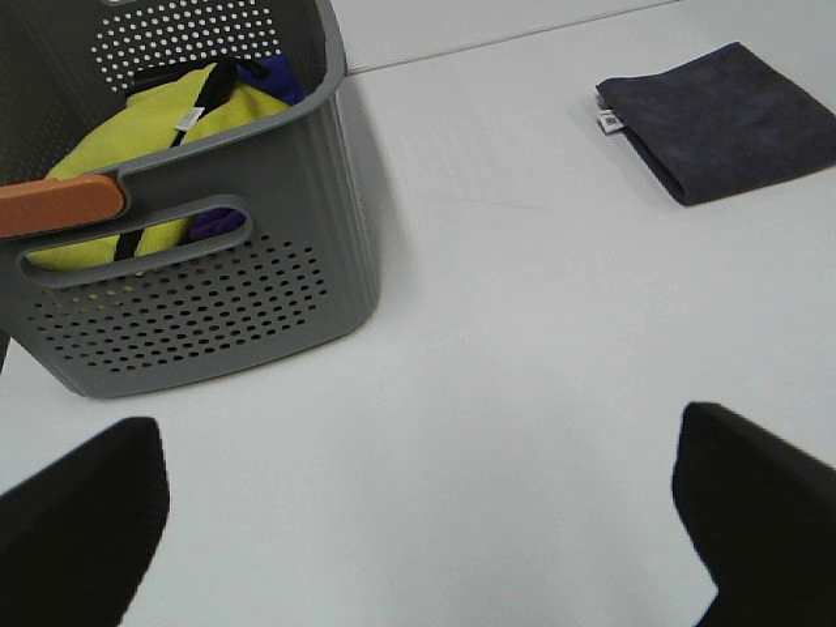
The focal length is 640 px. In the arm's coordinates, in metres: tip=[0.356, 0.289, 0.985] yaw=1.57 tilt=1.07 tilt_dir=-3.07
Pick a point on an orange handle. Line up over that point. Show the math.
Orange handle: pixel (59, 205)
Going straight down, the gripper lands: below the image
Offset right in the image: about -0.167 m
Offset up in the image: about 0.162 m
Image right, in the arm's axes = (cos(yaw), sin(yaw)) = (cos(1.57), sin(1.57)) = (0.001, 1.000)
Image up, in the arm's axes = (-sin(yaw), cos(yaw)) = (-1.000, 0.001)
Move = offset right * image right + offset up * image up = -0.167 * (0.001, 1.000) + 0.162 * (-1.000, 0.001) = (-0.162, -0.167) m
Target = tip + move = (0.356, 0.289) + (-0.162, -0.167) = (0.194, 0.122) m
Length of the move = sqrt((-0.162)^2 + (-0.167)^2) = 0.233 m
Lined up to begin with (within 0.02 m)? 0.233 >= 0.02, so no
